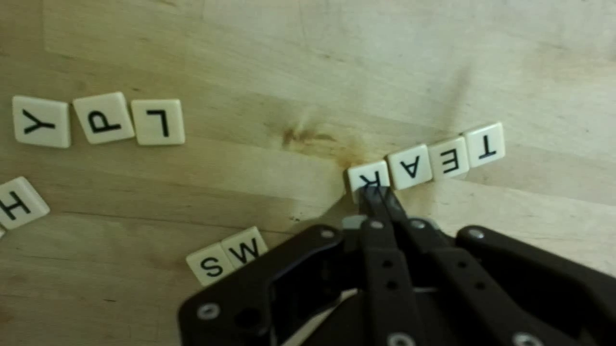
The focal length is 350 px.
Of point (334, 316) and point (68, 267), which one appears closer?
point (334, 316)

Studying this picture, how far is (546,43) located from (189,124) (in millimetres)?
164

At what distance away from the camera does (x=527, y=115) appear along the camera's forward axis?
6.76 inches

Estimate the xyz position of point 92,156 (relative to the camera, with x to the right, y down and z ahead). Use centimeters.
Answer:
(-9.3, -0.8, 15.1)

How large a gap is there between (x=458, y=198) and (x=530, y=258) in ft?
0.259

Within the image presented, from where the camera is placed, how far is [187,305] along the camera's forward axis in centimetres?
8.8

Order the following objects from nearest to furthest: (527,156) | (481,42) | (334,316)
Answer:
(334,316) → (481,42) → (527,156)

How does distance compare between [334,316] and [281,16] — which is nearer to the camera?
[334,316]

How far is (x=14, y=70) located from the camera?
5.34 inches

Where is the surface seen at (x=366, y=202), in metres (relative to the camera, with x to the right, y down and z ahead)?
(0.024, 0.012, 0.151)

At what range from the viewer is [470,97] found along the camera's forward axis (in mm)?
164

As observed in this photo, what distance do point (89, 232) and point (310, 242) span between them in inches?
4.43

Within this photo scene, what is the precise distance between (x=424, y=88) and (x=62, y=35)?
0.487 feet

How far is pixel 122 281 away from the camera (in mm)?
174

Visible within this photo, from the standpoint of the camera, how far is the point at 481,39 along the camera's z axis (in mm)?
156

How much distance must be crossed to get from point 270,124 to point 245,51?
0.032 metres

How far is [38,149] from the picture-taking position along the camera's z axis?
0.483ft

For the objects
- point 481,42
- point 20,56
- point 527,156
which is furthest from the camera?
point 527,156

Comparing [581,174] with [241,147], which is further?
[581,174]

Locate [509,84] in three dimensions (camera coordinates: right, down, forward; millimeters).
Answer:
(93, -42, 165)

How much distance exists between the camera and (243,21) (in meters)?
0.140

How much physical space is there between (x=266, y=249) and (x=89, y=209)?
0.082 meters

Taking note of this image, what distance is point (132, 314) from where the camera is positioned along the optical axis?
18.1 centimetres
